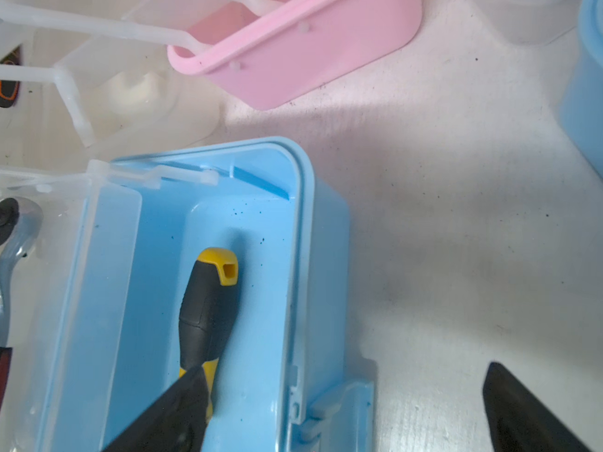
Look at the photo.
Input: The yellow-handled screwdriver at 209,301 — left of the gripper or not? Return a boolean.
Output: True
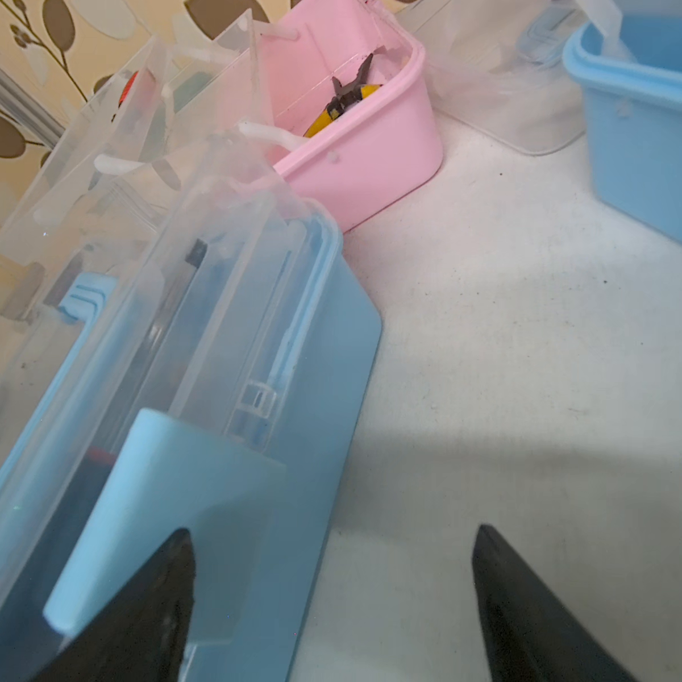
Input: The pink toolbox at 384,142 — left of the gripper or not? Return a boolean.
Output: False
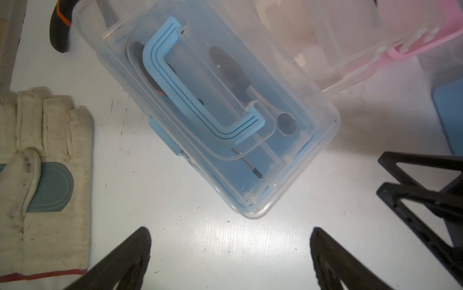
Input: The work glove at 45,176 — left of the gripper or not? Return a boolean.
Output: True
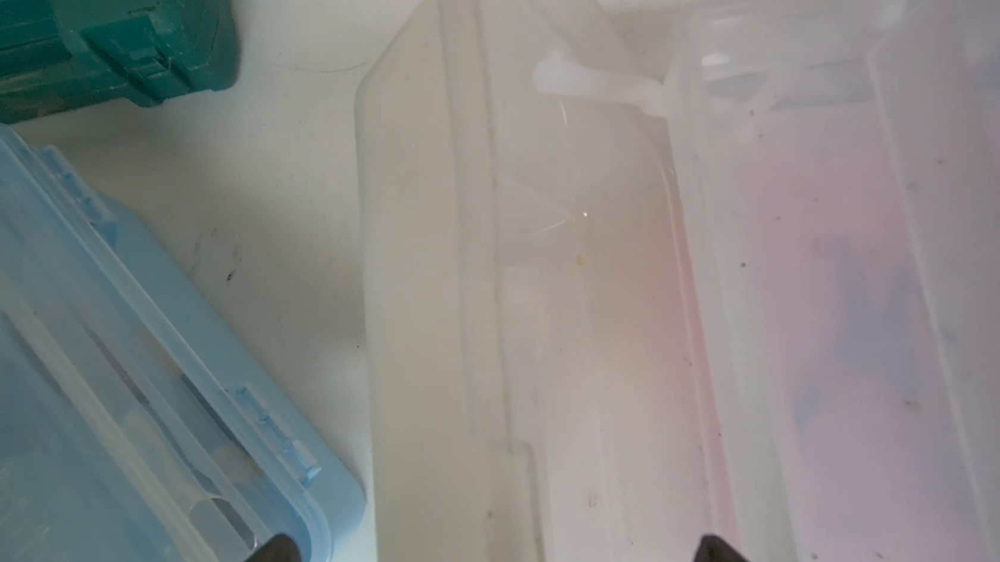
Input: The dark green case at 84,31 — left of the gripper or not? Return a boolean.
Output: True
